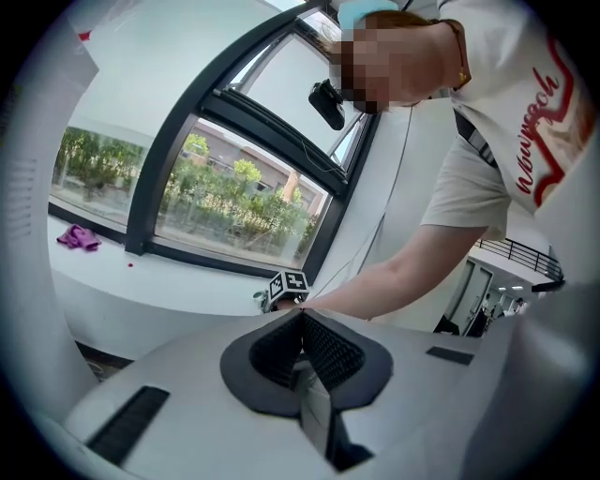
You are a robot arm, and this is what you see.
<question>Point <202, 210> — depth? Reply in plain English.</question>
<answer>I'd say 0.588 metres.</answer>
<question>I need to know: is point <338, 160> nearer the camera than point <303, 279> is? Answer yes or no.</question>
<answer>No.</answer>
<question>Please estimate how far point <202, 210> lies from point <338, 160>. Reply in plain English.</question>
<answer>Best guess: 0.931 metres.</answer>
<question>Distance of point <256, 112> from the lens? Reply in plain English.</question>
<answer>0.469 metres, roughly.</answer>
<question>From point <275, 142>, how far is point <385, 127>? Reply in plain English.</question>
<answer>Straight line: 0.831 metres.</answer>
